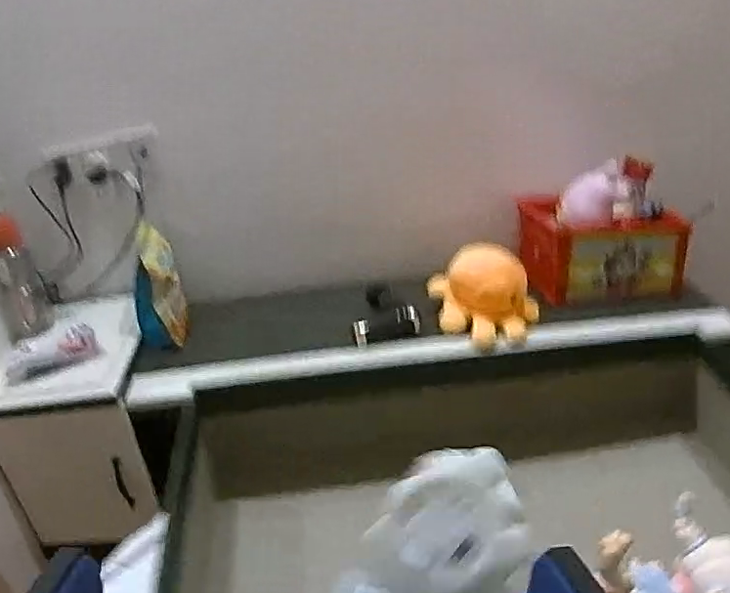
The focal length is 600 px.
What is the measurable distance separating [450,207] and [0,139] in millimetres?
966

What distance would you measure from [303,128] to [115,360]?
0.574m

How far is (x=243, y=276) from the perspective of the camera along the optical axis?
1274mm

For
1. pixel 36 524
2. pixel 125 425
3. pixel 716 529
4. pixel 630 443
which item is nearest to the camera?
pixel 716 529

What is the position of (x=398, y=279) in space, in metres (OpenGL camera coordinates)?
(0.071, 0.036, -1.288)

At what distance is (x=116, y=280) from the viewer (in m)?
1.216

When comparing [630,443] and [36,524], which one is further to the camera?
[36,524]

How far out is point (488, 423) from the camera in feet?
0.990

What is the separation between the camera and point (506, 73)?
46.12 inches

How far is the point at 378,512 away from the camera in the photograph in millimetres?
273

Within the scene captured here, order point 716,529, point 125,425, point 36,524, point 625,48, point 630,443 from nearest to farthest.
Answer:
point 716,529
point 630,443
point 125,425
point 36,524
point 625,48

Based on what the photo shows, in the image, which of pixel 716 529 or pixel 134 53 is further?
pixel 134 53

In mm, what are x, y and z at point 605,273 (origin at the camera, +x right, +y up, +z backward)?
(474, 58, -1124)

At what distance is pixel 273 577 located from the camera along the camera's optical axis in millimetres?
237

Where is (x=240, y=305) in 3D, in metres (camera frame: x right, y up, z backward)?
(-0.259, -0.016, -1.246)

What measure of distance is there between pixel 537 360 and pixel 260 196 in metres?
0.989

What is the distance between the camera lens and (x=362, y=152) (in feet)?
3.949

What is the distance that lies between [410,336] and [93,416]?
1.829 feet

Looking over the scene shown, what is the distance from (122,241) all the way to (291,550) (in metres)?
1.073

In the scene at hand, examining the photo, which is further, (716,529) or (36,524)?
(36,524)

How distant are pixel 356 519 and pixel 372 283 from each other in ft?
3.213

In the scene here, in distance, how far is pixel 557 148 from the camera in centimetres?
124.7

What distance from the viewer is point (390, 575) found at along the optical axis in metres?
0.176
